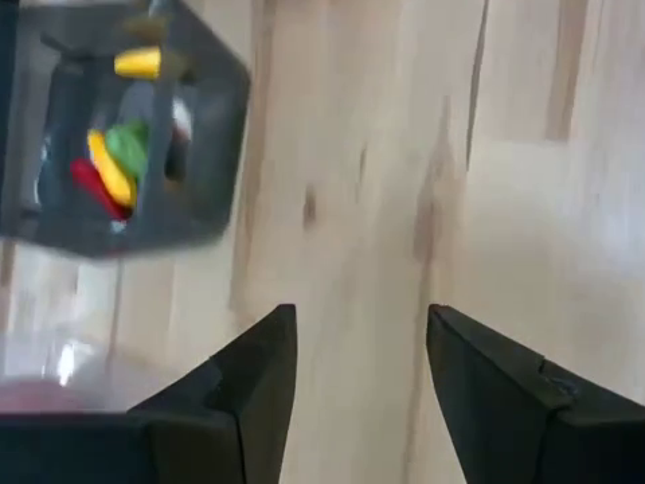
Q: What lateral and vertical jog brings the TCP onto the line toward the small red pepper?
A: 0.175 meters to the left, 0.004 meters up
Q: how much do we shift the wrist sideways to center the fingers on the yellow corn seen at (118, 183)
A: 0.142 meters to the left
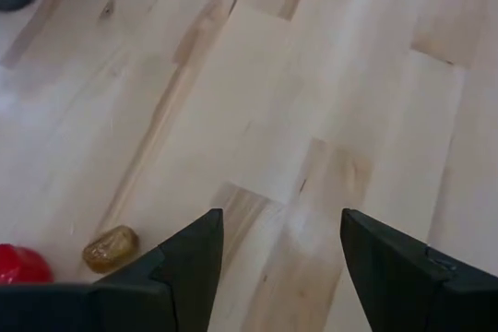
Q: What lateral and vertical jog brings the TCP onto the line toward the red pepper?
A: 0.136 meters to the left, 0.042 meters down
